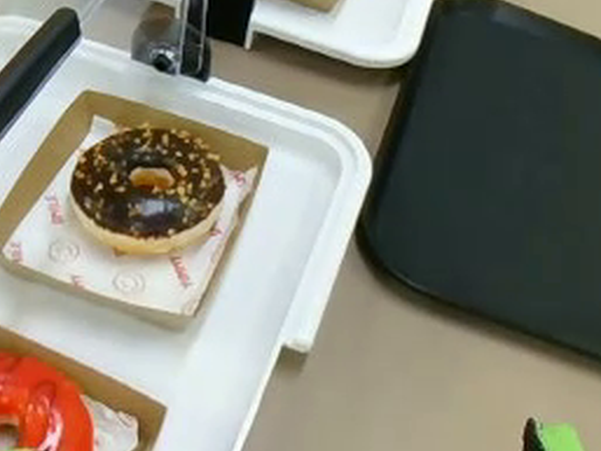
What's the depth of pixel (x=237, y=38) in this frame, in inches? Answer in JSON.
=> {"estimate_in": 25.2}
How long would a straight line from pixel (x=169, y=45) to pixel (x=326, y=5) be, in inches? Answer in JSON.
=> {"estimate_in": 7.0}
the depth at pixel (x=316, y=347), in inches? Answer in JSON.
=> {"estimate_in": 19.4}
